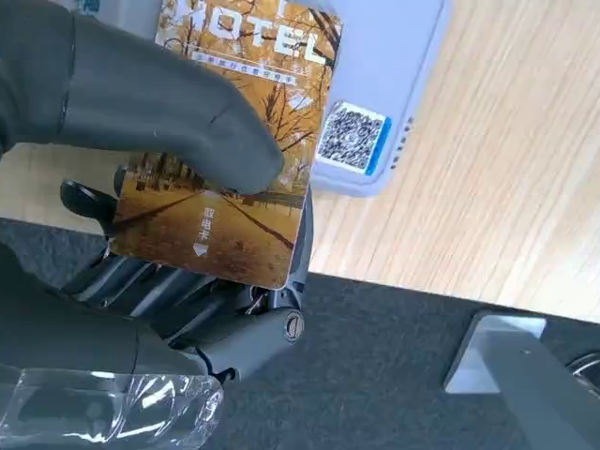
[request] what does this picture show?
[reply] a dark robotic hand gripping a yellow-brown hotel card near the edge of a light wood table.
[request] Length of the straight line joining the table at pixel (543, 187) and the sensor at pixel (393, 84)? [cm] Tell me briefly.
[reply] Approximately 13.1 cm.
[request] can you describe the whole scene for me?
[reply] dark grey robot fingers are holding a card with an autumn tree scene and the word hotel on it. behind it there's a light wood surface with a pale grey-blue plastic object that has a qr code sticker. below that is a dark grey area with a light grey metal-looking piece on the right.
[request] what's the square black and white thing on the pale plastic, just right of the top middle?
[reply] a qr code sticker
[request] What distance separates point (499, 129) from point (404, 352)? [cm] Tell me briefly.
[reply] approx 123.8 cm
